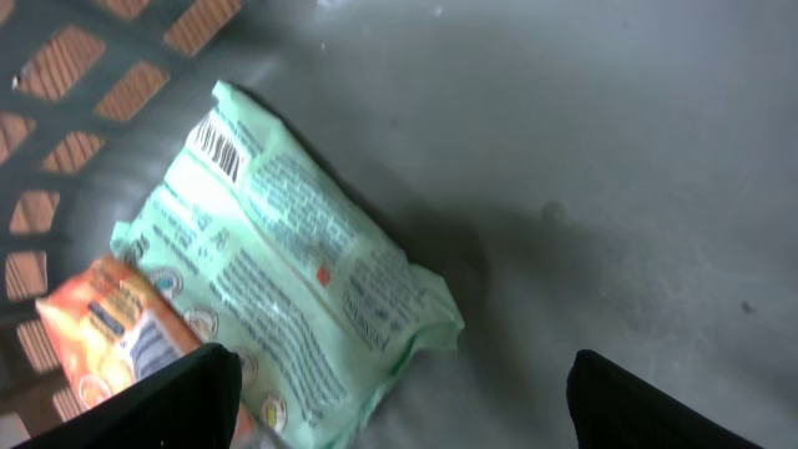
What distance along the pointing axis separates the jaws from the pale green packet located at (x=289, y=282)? roughly 40 mm
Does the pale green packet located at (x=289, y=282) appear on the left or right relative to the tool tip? left
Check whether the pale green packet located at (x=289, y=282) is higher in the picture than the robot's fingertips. yes
